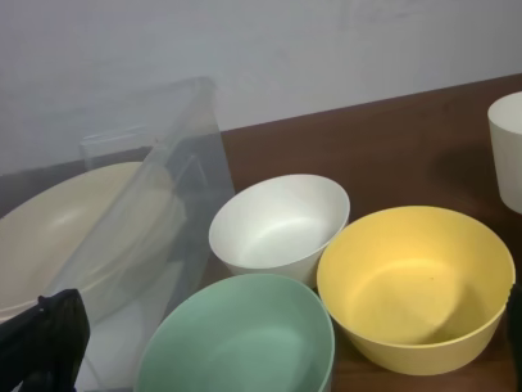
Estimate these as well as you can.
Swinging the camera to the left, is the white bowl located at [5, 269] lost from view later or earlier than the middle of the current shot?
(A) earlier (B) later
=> B
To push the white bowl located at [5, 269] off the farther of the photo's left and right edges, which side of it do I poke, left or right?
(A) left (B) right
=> A
